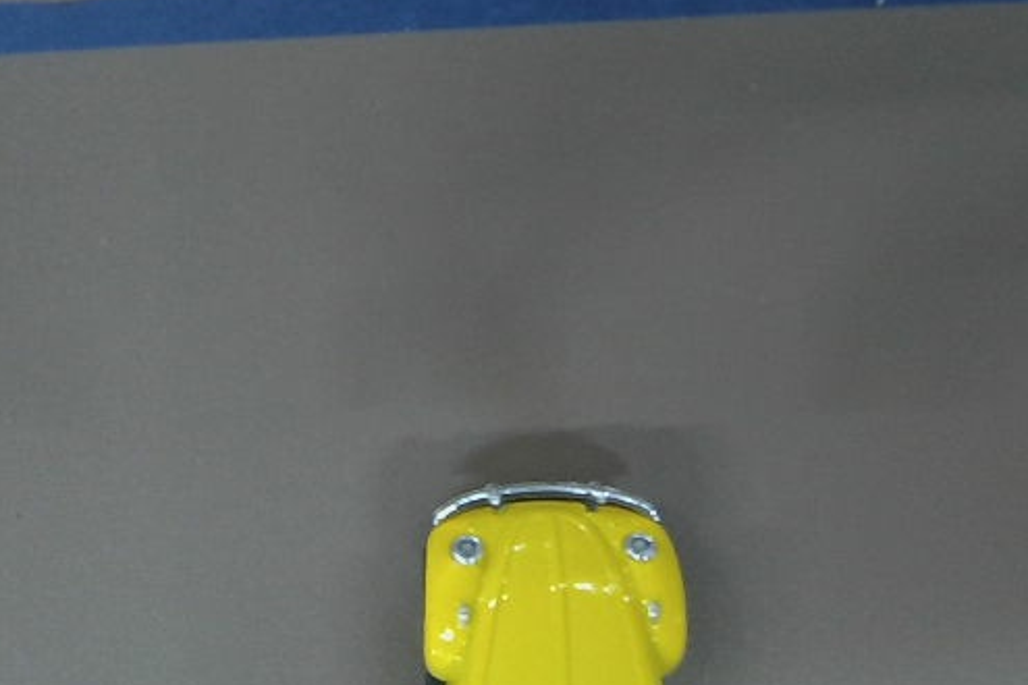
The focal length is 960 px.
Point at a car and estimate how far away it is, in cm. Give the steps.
Pixel: (553, 578)
Opposite edges: (426, 597), (684, 597)
Size in pixels = 684 - 426 = 258 px
Physical size ~ 4.7 cm
Distance = focal length * physical size / size in pixels = 960 * 4.7 / 258 = 17.5 cm
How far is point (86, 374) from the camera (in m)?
0.20
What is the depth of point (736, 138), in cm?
19.1
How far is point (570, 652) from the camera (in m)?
0.17
